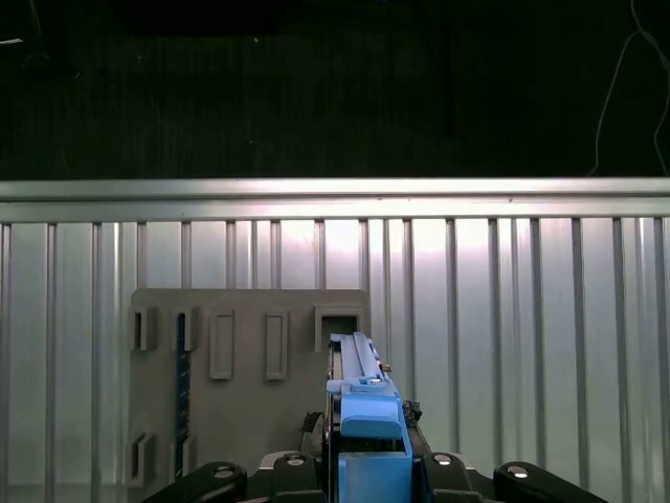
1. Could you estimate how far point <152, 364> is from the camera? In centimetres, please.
Estimated at 35.4 cm.
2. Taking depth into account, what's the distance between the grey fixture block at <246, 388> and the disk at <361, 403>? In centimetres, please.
approx 25.1 cm
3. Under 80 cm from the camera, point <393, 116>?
no
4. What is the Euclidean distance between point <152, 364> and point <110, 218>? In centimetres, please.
It's about 13.3 cm.
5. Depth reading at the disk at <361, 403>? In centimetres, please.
Close to 12.8 cm.
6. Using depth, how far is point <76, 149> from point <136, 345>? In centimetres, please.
Around 109.9 cm.
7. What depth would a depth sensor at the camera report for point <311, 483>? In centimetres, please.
10.1 cm.
